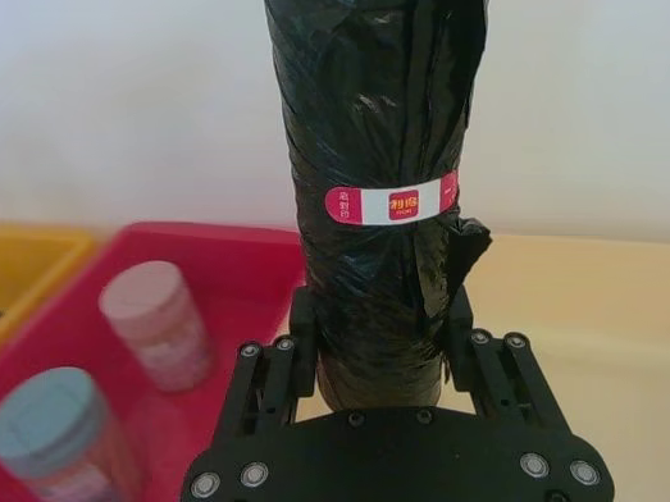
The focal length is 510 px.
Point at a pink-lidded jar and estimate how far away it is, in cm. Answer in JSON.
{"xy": [147, 306], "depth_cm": 30.4}
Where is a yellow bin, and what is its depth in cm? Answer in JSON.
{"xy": [12, 265], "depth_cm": 43.4}
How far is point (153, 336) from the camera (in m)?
0.309
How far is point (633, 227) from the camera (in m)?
0.312
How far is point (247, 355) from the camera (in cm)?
14.3
